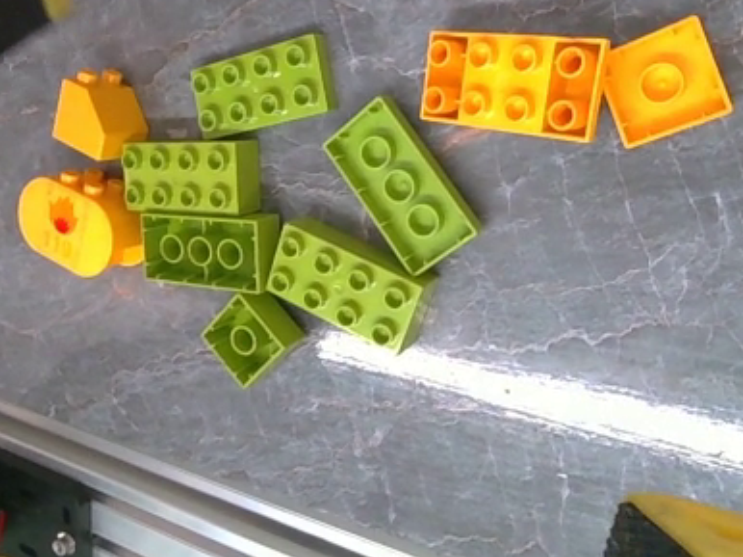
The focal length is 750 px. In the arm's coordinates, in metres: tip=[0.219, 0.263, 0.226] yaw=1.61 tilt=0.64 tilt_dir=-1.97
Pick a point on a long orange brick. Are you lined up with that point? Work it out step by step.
Long orange brick: pixel (514, 87)
Spot straight below the gripper: (600, 246)
Offset right in the image ≈ -0.027 m
Offset up in the image ≈ 0.055 m
Image right, in the arm's axes = (cos(yaw), sin(yaw)) = (cos(1.61), sin(1.61)) = (-0.039, 0.999)
Image up, in the arm's axes = (-sin(yaw), cos(yaw)) = (-0.999, -0.039)
Move = offset right × image right + offset up × image up = -0.027 × (-0.039, 0.999) + 0.055 × (-0.999, -0.039) = (-0.054, -0.029) m
Target = tip + move = (0.219, 0.263) + (-0.054, -0.029) = (0.165, 0.234) m
Length of the move = √((-0.054)² + (-0.029)²) = 0.061 m
Lined up (within 0.02 m)? 0.061 ≥ 0.02, so no
